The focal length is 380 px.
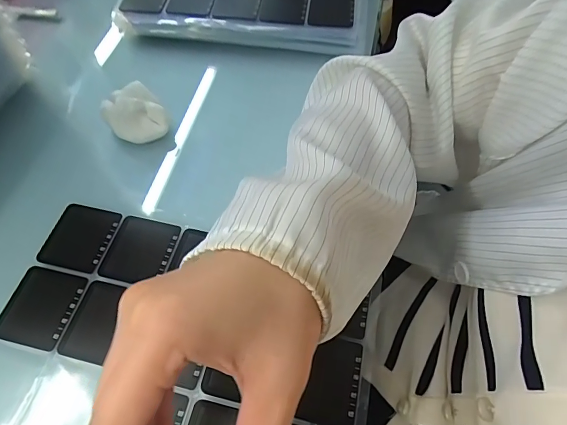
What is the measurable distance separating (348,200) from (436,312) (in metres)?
0.212

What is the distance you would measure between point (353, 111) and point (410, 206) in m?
0.071

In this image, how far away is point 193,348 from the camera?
13.3cm

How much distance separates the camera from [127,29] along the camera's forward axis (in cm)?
43.8

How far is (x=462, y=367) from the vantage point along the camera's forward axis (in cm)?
29.3

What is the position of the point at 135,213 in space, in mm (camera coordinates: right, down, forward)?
(-245, 1, 634)

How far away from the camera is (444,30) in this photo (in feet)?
0.868

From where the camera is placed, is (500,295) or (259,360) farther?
(500,295)

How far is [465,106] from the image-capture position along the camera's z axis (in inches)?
10.56

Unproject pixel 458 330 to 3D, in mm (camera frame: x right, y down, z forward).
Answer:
(143, 96, 313)

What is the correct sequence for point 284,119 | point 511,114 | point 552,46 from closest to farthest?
1. point 552,46
2. point 511,114
3. point 284,119

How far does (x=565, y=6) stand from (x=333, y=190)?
0.175m

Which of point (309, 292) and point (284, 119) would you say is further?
point (284, 119)

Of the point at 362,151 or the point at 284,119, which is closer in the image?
the point at 362,151

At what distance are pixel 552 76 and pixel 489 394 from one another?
7.99 inches

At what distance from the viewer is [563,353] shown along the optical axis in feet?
0.710

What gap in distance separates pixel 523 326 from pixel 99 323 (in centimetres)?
28.5

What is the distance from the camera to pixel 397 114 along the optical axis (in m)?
0.270

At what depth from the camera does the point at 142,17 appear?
1.417 feet

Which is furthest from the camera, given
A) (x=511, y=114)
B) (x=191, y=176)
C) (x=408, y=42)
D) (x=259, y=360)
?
(x=191, y=176)

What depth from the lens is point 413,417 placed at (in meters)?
0.303

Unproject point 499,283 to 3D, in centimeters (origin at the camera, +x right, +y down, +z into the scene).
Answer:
(14.5, 4.8, 25.8)

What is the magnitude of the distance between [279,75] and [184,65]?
0.389 feet
